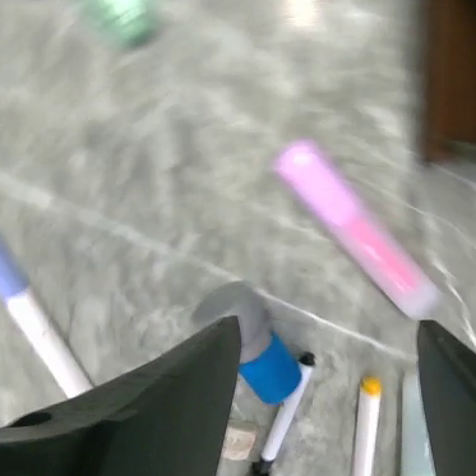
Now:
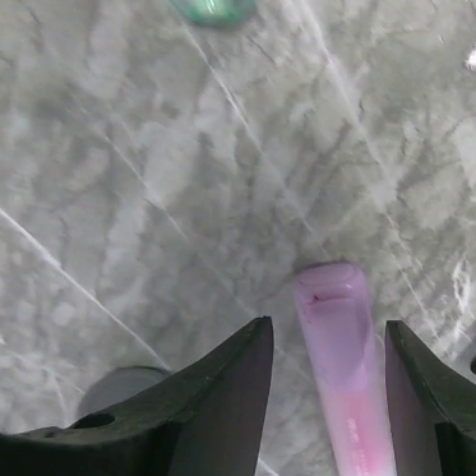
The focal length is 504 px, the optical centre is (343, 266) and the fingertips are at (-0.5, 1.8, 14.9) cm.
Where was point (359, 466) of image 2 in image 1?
[400, 283]
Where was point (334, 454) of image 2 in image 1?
[384, 292]
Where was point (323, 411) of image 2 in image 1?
[355, 260]
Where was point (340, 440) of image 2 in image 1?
[377, 275]
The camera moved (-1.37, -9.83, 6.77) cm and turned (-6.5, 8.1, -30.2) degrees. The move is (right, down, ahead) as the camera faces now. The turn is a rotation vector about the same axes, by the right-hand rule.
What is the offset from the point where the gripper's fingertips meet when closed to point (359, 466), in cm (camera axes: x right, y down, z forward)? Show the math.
Same point in image 1: (400, 283)
Lens distortion: small
With the camera's turn undone = (400, 283) rotated by (6.5, -8.1, 30.2) degrees = (330, 236)
Shift in y = 236 - 466 = -230 px
Pixels from centre = 236 - 266 = -30 px
Depth = (focal length * move down - pixels from centre * move ahead) / shift = (504 * (-9.83) - (-30) * 6.77) / (-230) = (-4954.32 - (-203.1)) / (-230) = -4751.22 / (-230) = 20.7 cm
Right of the camera = (x - centre x) * depth / focal length = (359 - 343) * 20.7 / 504 = 0.7 cm
Down from the camera = (y - centre y) * depth / focal length = (466 - 266) * 20.7 / 504 = 8.2 cm
From the fingertips = (right, down, depth) - fingertips = (0.7, 8.2, 20.7) - (-0.5, 1.8, 14.9) = (1.2, 6.4, 5.8) cm
If I closed now, would that point be between the fingertips? no
